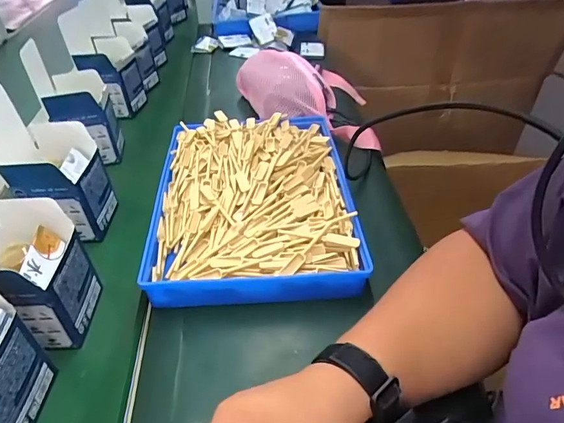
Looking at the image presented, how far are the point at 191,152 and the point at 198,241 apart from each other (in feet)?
0.491

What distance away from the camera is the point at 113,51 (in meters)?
0.763

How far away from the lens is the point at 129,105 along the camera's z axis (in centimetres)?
75.0

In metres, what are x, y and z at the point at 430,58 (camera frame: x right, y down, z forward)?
(0.360, -0.372, 1.048)

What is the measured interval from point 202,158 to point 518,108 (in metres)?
1.048

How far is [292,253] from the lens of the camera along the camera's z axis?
44.8 centimetres

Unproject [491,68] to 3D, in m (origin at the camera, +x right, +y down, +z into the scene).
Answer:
(0.530, -0.363, 1.108)

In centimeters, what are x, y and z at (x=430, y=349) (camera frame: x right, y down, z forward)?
(11.3, 10.5, 32.9)

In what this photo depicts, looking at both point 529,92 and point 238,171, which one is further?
point 529,92

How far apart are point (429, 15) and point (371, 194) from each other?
583mm

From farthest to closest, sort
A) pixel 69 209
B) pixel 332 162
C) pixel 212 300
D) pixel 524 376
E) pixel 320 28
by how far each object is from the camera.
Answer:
pixel 320 28 > pixel 332 162 > pixel 69 209 > pixel 212 300 > pixel 524 376

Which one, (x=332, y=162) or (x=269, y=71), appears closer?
(x=332, y=162)

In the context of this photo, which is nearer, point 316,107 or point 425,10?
point 316,107

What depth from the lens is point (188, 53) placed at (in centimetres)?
104.6

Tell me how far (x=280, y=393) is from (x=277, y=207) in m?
0.258

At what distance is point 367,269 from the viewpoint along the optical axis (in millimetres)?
414

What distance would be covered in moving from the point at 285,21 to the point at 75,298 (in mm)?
839

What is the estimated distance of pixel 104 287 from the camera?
455 millimetres

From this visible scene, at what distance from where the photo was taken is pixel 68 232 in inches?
16.00

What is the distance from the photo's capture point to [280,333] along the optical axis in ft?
1.354

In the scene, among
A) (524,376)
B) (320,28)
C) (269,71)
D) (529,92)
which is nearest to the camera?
(524,376)

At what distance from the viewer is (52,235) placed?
0.400 metres

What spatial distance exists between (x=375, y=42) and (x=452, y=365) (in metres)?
0.839
